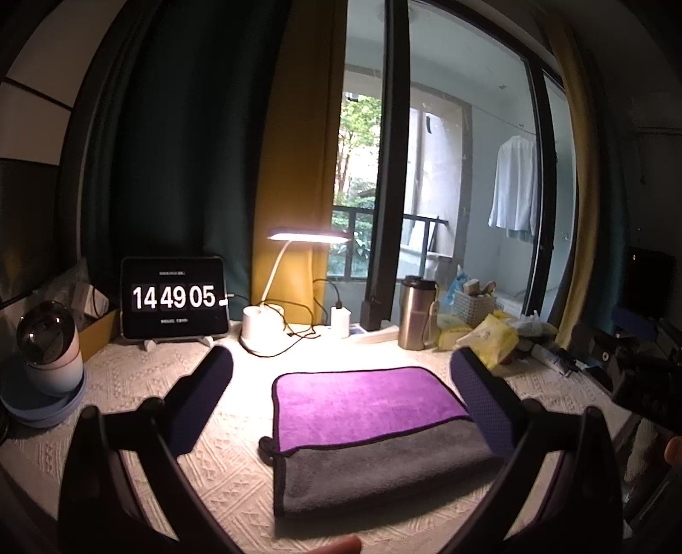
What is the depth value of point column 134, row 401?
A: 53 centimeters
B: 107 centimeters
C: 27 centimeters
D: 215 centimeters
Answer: C
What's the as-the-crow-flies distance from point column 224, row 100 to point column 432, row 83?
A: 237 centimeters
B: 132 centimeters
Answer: A
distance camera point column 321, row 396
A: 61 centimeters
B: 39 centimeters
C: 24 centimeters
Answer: B
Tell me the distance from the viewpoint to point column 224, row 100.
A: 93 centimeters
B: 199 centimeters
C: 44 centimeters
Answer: C
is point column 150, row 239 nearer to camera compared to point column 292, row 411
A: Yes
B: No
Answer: B
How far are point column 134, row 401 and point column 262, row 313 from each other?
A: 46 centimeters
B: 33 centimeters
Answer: B
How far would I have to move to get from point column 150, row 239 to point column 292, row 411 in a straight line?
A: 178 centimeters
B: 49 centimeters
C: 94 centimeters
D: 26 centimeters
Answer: B
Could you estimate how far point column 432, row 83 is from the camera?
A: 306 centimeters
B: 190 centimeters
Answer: B
